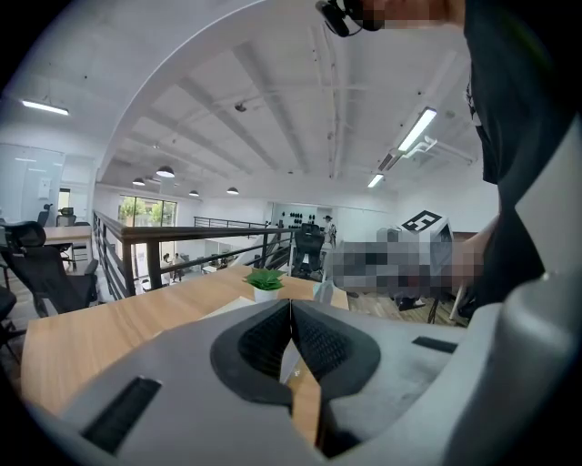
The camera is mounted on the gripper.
- What is the depth value of point (195, 162) (m)?
- about 4.57 metres
- Which is nearer to us in this shot, point (280, 140) or point (267, 178)?
- point (280, 140)
- How far off is point (188, 143) from point (340, 149) (m)?
- about 4.89 metres
- whats closer to the camera point (188, 143) or point (354, 114)
- point (354, 114)
- What's the depth of point (192, 133) in this frame (m)?
- about 3.16 metres
